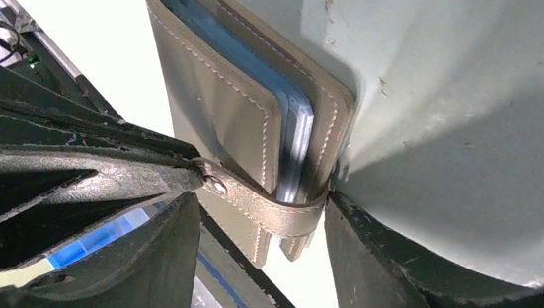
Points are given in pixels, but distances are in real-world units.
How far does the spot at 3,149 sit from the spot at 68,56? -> 25.6cm.
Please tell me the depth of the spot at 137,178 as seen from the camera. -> 14.1cm.
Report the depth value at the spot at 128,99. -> 27.6cm.
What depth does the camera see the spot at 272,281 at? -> 25.3cm.
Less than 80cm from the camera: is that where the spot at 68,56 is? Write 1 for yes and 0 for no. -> 1
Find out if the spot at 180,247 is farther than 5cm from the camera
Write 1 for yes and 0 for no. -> 1
